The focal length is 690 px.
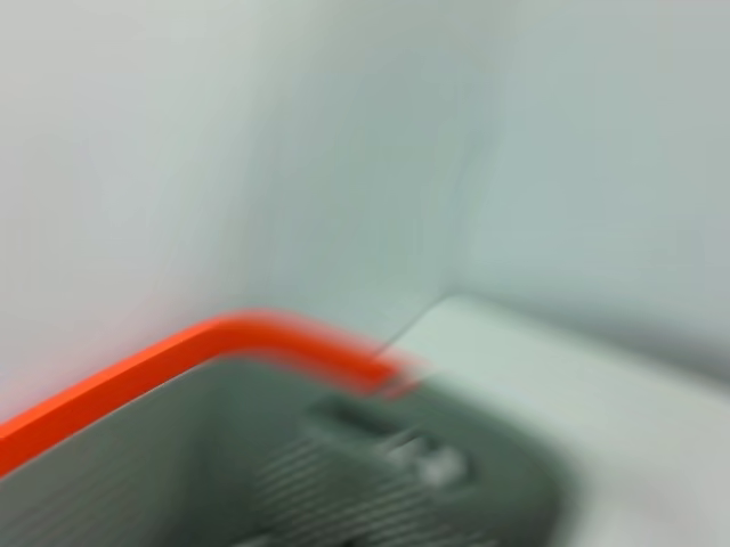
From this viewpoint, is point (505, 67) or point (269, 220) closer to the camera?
point (269, 220)

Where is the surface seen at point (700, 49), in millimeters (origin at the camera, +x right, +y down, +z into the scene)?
(325, -216, 663)

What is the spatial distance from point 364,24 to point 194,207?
208 mm

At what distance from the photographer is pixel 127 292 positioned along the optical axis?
410mm

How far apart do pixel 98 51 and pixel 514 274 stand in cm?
59.9

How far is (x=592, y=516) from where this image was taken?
0.578 metres

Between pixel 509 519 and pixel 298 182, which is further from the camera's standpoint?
pixel 298 182

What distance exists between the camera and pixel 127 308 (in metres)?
0.414

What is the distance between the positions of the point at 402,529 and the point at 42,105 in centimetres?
30.9

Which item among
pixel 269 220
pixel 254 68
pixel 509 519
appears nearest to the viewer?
pixel 509 519

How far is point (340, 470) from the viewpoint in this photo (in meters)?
0.440

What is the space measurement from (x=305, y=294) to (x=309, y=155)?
12.5 centimetres

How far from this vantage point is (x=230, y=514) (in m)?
0.490

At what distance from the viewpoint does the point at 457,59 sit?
71.6cm

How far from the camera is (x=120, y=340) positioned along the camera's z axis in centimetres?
41.7

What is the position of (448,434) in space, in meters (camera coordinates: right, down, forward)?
(0.051, 0.088, 0.388)

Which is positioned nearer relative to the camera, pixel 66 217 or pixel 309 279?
pixel 66 217

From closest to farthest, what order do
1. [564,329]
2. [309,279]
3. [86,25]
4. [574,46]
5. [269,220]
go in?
1. [86,25]
2. [269,220]
3. [309,279]
4. [574,46]
5. [564,329]

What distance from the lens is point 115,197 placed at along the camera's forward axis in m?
0.380

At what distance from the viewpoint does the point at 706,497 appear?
608mm

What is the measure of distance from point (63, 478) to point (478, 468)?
8.91 inches

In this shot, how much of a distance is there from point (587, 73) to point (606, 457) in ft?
1.249

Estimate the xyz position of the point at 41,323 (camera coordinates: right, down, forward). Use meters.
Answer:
(-0.163, 0.024, 0.364)
